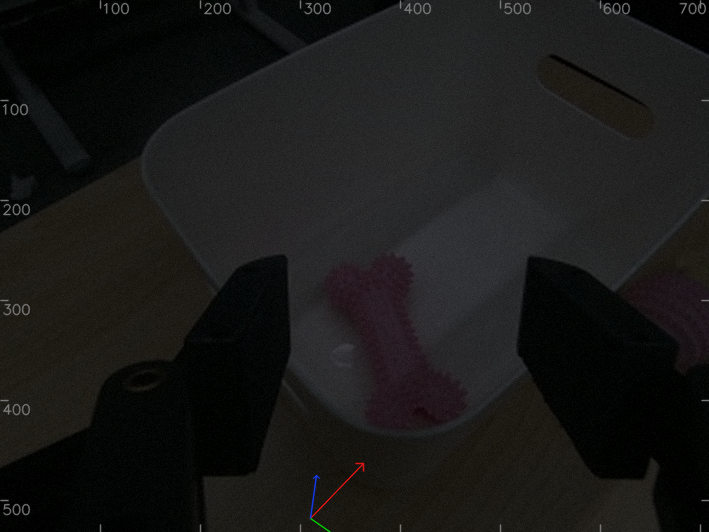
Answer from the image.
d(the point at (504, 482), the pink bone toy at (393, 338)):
0.102 m
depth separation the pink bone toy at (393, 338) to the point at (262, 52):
1.289 m
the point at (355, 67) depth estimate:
0.277 m
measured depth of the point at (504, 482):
0.271 m
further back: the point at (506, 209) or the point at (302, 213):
The point at (506, 209)
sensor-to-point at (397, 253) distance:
0.350 m
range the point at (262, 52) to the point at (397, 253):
1.444 m
